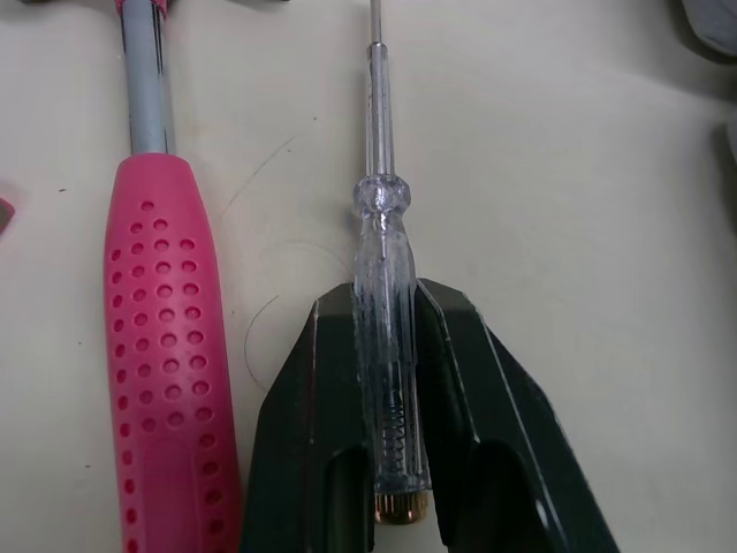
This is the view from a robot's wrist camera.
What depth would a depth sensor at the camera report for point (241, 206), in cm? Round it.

Approximately 11 cm.

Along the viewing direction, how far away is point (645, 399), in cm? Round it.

Approximately 10 cm.

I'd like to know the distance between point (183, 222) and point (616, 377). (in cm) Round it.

Approximately 10 cm.

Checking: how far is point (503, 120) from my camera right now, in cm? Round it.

Approximately 12 cm.

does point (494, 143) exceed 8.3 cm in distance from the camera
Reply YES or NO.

YES.

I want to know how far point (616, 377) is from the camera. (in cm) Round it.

Approximately 10 cm.

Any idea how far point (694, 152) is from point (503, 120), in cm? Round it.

Approximately 5 cm.

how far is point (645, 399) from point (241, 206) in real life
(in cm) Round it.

Approximately 10 cm.

